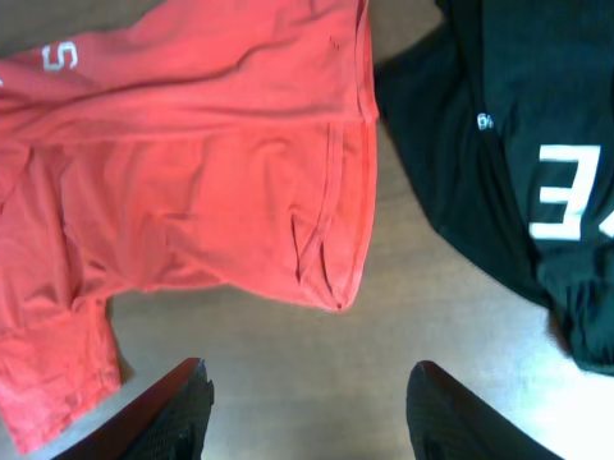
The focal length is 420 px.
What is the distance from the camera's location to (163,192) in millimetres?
474

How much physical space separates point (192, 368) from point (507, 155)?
37.9 cm

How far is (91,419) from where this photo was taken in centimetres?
51.0

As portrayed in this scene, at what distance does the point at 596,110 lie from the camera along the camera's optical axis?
14.01 inches

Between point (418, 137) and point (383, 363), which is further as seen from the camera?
point (383, 363)

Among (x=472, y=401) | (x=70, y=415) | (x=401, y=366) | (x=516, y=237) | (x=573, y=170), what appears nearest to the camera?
(x=472, y=401)

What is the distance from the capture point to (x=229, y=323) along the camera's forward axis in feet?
1.524

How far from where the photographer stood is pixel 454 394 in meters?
0.075

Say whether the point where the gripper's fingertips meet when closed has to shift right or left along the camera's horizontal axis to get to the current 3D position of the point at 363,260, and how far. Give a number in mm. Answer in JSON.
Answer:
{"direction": "right", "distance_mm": 59}

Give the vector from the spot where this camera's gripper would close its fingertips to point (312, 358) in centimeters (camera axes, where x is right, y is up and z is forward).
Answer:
(0.7, -10.3, 35.1)

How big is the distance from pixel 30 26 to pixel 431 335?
591 mm

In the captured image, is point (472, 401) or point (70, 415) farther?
point (70, 415)

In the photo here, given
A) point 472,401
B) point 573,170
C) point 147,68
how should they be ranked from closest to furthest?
point 472,401, point 573,170, point 147,68

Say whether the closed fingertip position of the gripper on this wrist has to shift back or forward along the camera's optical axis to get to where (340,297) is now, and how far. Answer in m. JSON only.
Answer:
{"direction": "forward", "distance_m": 0.338}

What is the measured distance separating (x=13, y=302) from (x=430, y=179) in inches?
20.81

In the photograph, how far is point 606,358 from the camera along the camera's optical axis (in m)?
0.368

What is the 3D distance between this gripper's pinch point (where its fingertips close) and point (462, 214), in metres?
0.346

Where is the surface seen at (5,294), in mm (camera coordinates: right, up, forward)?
(-384, -83, 526)

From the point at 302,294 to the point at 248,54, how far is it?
26.4 centimetres

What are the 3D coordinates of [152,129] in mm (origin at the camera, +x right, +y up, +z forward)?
(-175, 114, 472)

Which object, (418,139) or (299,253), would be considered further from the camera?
(299,253)

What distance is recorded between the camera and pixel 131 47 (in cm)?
47.5

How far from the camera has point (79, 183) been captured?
1.627ft

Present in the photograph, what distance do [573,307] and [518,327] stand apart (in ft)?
0.170

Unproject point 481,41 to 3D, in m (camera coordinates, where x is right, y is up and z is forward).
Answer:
(0.161, 0.174, 0.379)

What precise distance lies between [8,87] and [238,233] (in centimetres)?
33.1

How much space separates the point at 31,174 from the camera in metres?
0.509
